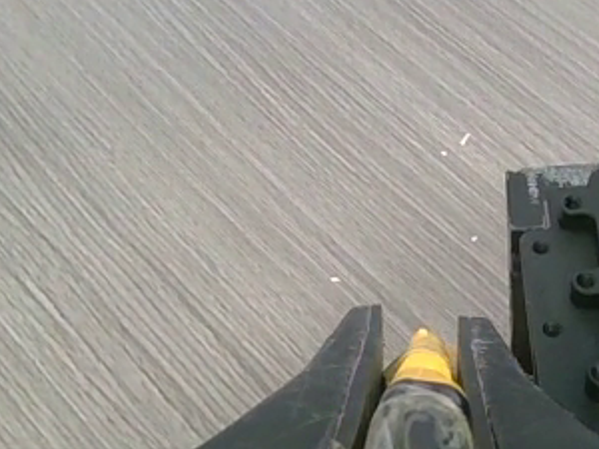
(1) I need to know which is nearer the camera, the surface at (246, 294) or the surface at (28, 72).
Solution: the surface at (246, 294)
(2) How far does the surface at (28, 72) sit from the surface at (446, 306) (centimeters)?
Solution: roughly 23.0 cm
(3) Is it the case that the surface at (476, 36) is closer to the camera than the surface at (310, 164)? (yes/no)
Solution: no
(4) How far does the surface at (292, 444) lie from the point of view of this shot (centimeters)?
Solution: roughly 8.5 cm
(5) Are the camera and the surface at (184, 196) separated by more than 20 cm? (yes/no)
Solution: yes
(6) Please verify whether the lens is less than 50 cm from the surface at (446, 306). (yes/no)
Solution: yes
